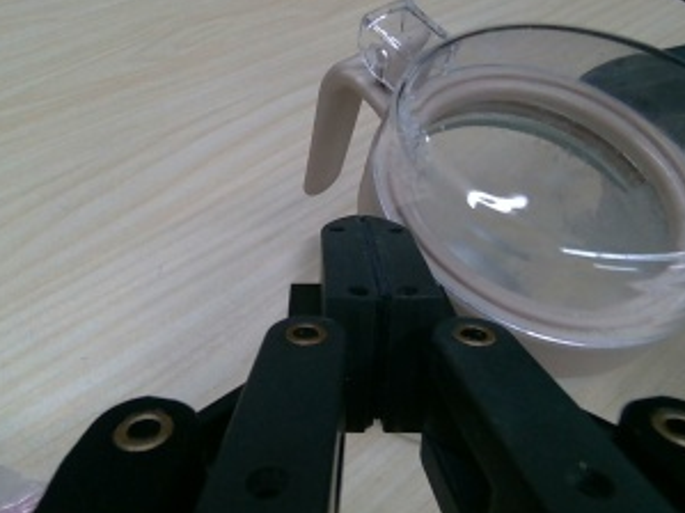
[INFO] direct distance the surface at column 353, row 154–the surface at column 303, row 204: 3.8cm.
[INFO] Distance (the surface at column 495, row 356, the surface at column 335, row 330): 2.4cm.
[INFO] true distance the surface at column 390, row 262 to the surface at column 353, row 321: 1.6cm.
